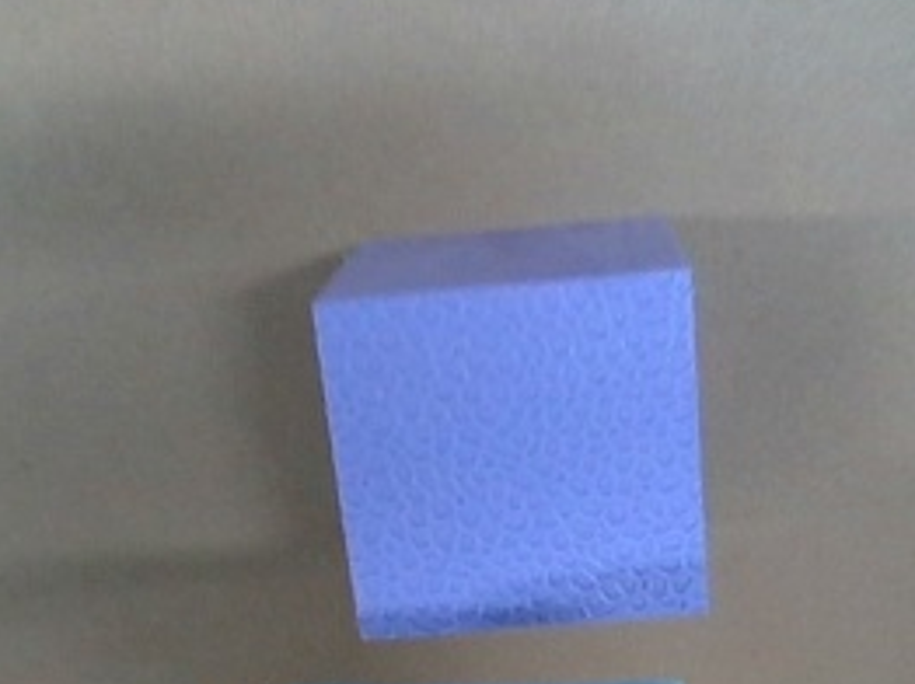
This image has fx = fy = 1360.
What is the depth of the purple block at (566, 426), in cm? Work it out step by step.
Physical size ≈ 5.9 cm
Opposite edges: (333, 444), (698, 416)
Size in the image = sqrt((698 - 333)^2 + (444 - 416)^2) = 366 px
Distance = focal length * physical size / size in the image = 1360 * 5.9 / 366 = 21.9 cm
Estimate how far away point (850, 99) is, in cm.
25.6
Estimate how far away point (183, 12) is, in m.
0.251
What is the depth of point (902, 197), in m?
0.262
